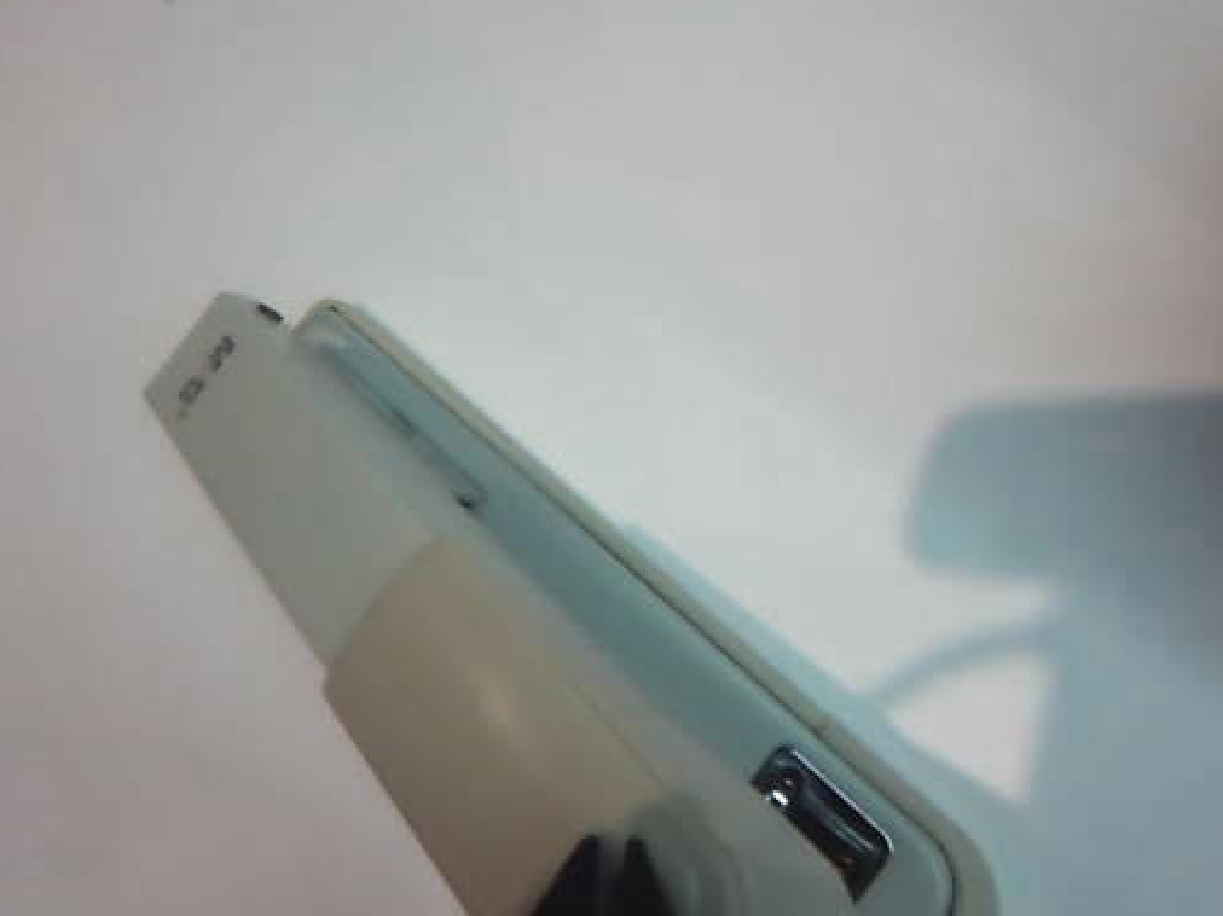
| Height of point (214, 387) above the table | 3 cm |
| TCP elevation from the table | 7 cm |
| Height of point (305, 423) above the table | 4 cm |
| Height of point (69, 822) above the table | 0 cm |
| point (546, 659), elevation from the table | 5 cm |
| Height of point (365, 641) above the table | 5 cm |
